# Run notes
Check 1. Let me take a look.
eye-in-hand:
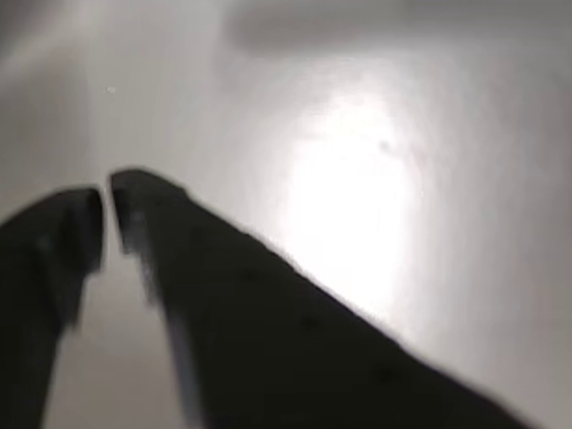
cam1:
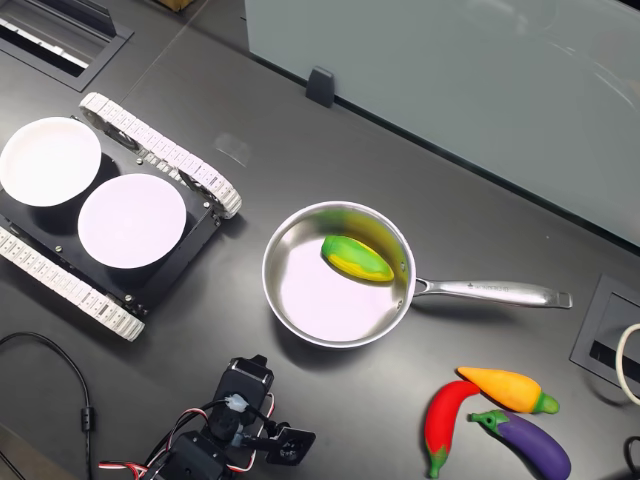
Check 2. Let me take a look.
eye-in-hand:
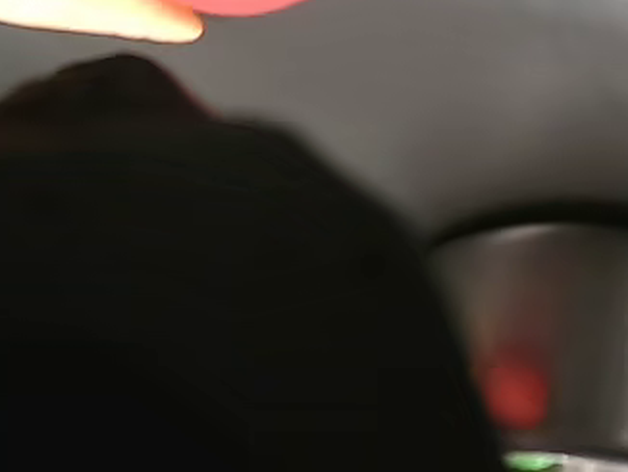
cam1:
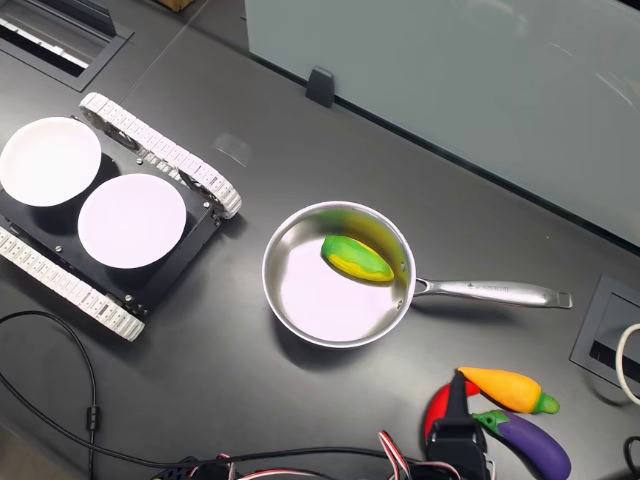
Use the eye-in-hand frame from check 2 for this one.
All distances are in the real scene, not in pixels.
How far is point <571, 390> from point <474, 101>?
The distance is about 0.096 meters.
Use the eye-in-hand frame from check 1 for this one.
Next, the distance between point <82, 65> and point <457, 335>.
approx 0.093 meters
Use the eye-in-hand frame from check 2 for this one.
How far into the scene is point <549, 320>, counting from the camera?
Depth: 0.257 meters.
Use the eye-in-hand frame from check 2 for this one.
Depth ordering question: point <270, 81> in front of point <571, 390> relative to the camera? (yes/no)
no
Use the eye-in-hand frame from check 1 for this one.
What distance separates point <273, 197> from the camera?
0.157 meters.
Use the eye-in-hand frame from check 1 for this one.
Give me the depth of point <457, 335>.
Estimated at 0.158 meters.
